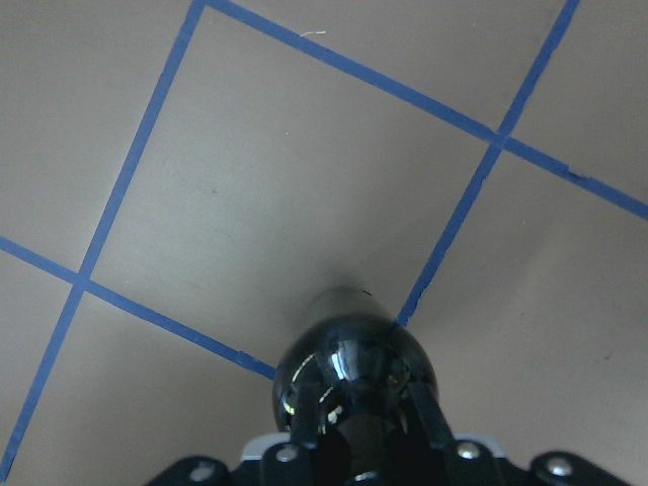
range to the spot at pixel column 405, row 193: 35.1cm
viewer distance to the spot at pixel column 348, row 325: 21.5cm
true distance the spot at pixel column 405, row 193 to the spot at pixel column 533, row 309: 13.2cm
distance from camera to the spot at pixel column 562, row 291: 35.5cm
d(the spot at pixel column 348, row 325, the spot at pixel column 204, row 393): 21.7cm
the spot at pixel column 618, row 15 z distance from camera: 32.7cm
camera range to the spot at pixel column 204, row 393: 38.2cm
